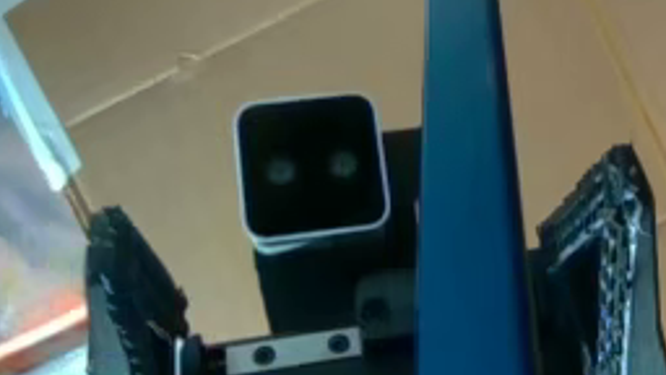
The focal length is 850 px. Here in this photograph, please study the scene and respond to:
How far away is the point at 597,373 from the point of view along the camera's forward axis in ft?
0.597

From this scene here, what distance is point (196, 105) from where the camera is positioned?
923mm

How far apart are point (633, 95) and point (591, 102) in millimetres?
45

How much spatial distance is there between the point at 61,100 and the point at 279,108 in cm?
74.4

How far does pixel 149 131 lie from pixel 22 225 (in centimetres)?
17.2

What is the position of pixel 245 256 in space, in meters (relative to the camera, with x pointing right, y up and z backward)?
(-0.089, -0.073, -0.934)

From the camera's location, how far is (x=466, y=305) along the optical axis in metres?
0.076

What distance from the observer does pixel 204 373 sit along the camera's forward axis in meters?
0.220

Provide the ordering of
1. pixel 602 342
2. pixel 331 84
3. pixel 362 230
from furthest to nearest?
pixel 331 84
pixel 362 230
pixel 602 342

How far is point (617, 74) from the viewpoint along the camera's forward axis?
0.874 m

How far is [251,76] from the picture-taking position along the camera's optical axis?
0.913m

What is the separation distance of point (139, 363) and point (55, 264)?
32.98 inches

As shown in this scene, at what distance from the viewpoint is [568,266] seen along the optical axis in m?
0.195

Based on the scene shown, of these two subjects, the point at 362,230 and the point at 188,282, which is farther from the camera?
the point at 188,282

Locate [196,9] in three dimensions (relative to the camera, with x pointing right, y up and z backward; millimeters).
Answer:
(-140, 189, -912)

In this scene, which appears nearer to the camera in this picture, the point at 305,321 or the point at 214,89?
the point at 305,321

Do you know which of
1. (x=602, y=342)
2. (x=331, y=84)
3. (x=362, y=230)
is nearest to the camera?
(x=602, y=342)

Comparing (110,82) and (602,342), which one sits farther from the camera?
(110,82)

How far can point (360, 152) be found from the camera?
0.249m

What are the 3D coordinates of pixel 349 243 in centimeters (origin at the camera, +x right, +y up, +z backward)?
(0.6, -1.6, -24.6)

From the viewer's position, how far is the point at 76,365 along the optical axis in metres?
0.971

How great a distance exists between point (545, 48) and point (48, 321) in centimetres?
61.3

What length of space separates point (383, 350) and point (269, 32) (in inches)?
28.48
